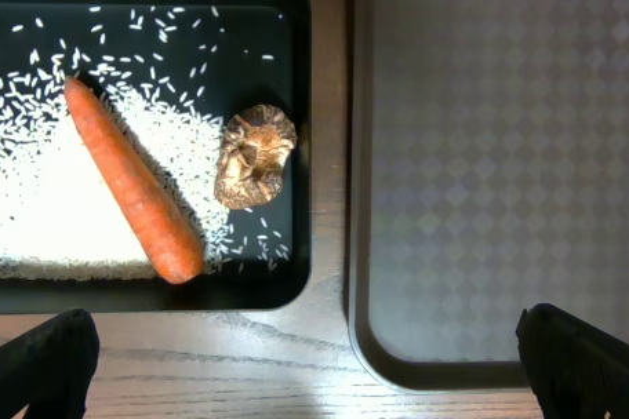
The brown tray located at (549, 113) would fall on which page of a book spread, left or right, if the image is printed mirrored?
left
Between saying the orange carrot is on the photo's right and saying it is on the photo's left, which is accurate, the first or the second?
the second
